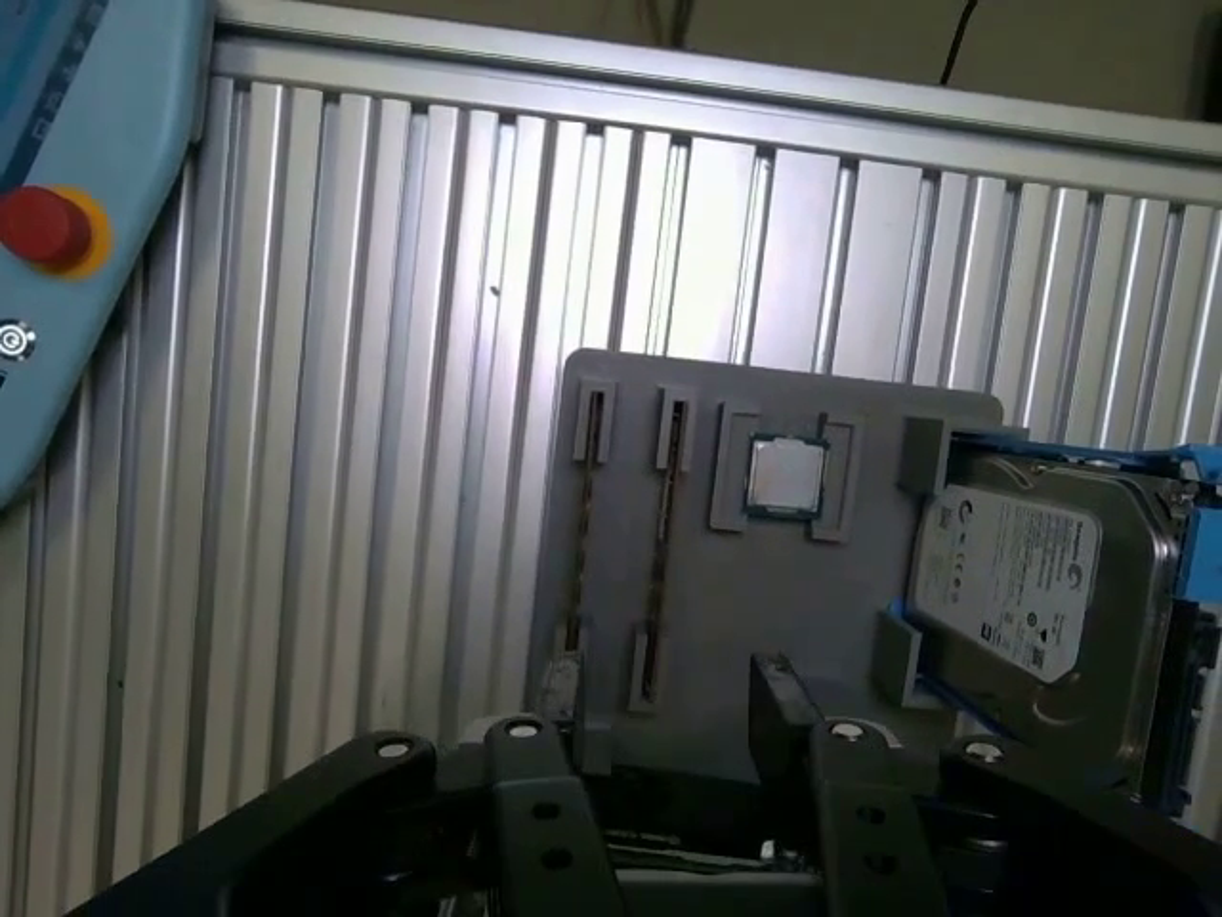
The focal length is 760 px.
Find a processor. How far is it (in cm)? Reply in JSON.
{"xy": [787, 476], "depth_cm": 34.0}
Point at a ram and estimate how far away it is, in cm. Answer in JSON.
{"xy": [659, 551], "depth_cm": 34.9}
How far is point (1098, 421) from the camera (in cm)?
36.1
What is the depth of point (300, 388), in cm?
35.1
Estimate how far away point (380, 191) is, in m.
0.342
